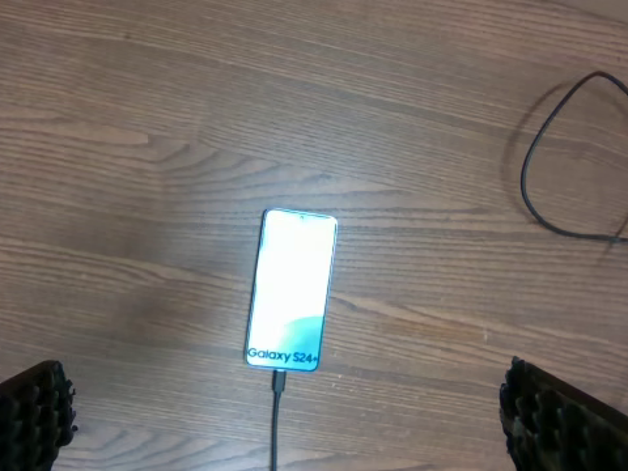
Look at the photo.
how far is the phone off the gripper centerline, left or right?
=> right 1.8 cm
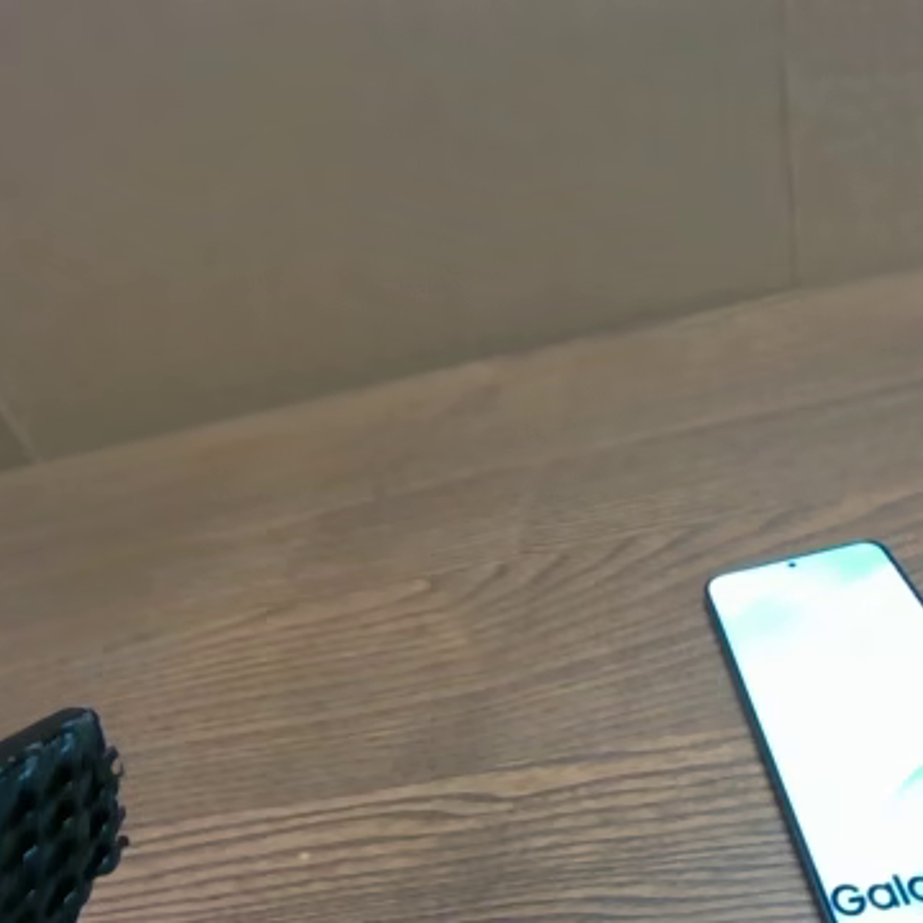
how far is the phone off the gripper centerline, left or right?
=> right 11.9 cm
